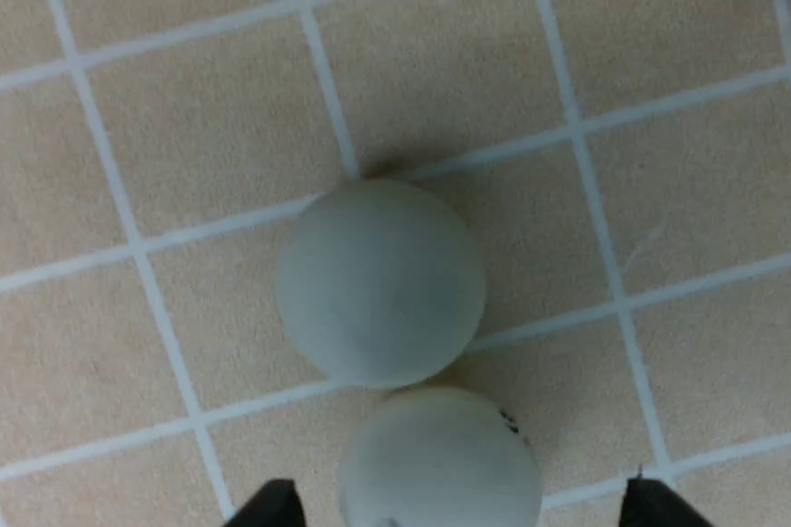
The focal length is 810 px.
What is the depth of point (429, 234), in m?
0.142
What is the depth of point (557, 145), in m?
0.174
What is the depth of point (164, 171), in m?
0.170
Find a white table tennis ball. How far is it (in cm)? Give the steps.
Location: (381, 283)
Edges: (275, 284), (484, 284)
Size in pixels = 484 − 275 = 209 px
Real size ≈ 3.7 cm
Depth = focal length × real size / size in pixels = 810 × 3.7 / 209 = 14.3 cm
